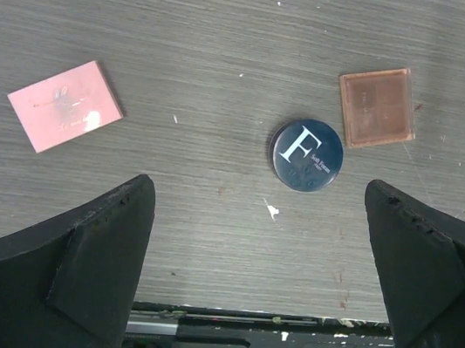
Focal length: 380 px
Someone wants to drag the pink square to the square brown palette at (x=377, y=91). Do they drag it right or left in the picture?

right

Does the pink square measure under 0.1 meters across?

Yes

